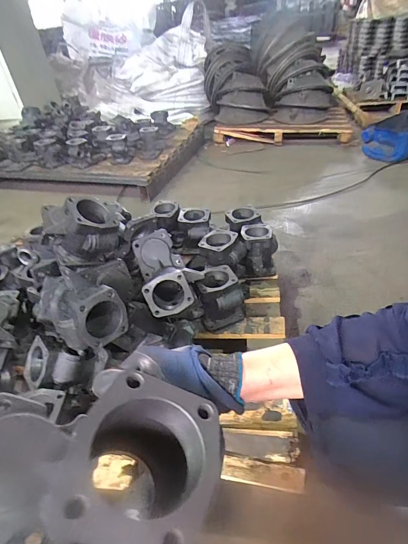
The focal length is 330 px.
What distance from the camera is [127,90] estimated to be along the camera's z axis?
246.5 cm

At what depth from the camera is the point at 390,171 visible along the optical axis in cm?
175.4

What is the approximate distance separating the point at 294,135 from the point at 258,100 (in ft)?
1.050

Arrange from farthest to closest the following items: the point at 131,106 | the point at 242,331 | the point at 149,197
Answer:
the point at 131,106
the point at 149,197
the point at 242,331

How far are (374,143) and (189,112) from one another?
50.98 inches

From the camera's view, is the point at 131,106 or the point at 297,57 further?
the point at 131,106

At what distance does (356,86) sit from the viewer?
2403 mm

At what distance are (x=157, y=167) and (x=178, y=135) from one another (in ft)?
1.605

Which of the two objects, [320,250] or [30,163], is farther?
[30,163]

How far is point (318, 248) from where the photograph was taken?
132.7cm

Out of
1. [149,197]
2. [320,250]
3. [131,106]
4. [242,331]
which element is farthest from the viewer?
[131,106]

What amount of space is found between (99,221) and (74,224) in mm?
92

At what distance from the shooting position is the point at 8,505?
242 mm

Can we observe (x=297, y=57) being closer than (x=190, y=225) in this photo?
No

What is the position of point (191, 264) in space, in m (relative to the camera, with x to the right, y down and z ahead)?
(-0.041, -0.021, 1.121)

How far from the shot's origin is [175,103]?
7.908 ft

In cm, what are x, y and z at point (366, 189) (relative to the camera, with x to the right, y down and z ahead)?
(83.0, -41.7, 165.6)

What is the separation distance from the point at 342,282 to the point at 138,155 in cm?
127.9

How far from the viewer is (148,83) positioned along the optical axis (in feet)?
7.781

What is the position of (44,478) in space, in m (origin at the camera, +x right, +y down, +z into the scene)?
(-0.128, 0.166, 0.258)

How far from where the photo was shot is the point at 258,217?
105.9 cm

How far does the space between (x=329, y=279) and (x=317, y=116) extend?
4.649 ft

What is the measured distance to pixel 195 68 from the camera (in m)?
2.295
